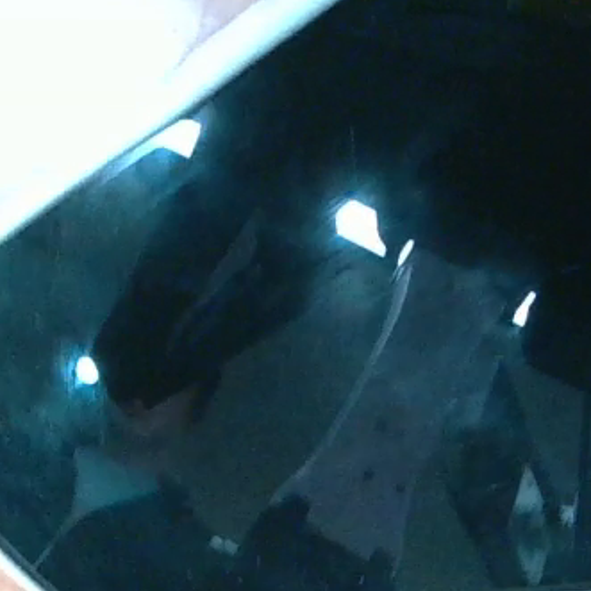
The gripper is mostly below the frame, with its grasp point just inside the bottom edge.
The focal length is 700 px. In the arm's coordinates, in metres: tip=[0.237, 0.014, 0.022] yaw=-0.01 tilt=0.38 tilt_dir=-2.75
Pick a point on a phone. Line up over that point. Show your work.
Phone: at (443, 316)
Where the gripper would land: (311, 514)
Offset right in the picture ≈ 0.014 m
Offset up in the picture ≈ 0.037 m
Picture right, in the arm's axes = (cos(yaw), sin(yaw)) = (cos(-0.01), sin(-0.01)) = (1.000, -0.010)
Picture up, in the arm's axes = (-sin(yaw), cos(yaw)) = (0.010, 1.000)
Move = offset right × picture right + offset up × picture up = 0.014 × (1.000, -0.010) + 0.037 × (0.010, 1.000) = (0.014, 0.037) m
Target = tip + move = (0.237, 0.014) + (0.014, 0.037) = (0.251, 0.051) m
Distance to move = √(0.014² + 0.037²) = 0.040 m
Lined up before moving (within 0.02 m)? 0.040 ≥ 0.02, so no
